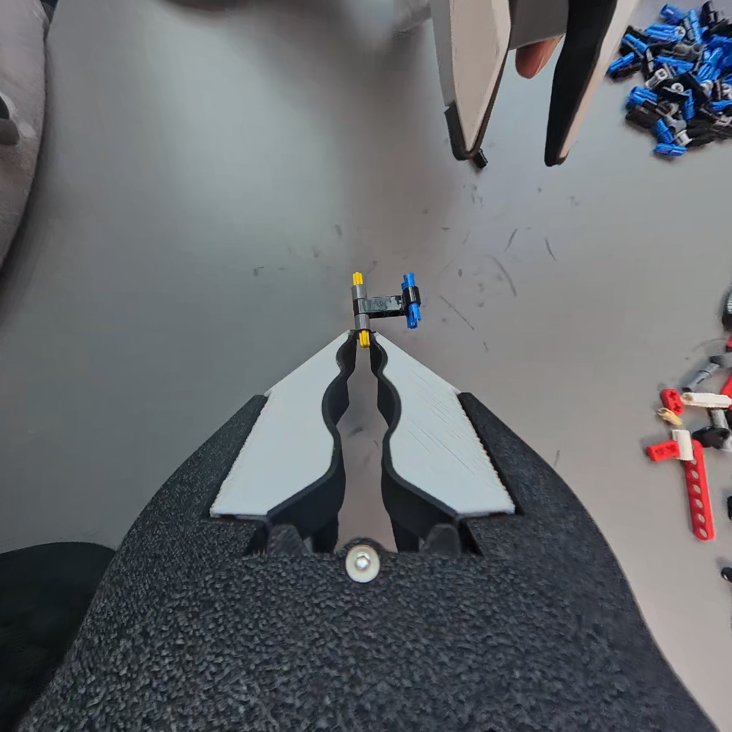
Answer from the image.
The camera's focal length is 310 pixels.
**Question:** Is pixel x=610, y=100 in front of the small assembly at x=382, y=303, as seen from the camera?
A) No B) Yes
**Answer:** A

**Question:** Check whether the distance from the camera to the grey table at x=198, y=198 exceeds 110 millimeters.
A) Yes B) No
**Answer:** A

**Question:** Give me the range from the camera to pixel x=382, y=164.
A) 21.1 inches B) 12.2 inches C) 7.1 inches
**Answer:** C

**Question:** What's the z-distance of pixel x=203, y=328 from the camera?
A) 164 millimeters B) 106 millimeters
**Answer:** A

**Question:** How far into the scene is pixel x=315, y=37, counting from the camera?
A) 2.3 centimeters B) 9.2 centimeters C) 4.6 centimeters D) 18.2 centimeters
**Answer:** D

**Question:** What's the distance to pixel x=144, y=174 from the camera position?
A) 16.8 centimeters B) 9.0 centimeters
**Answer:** A

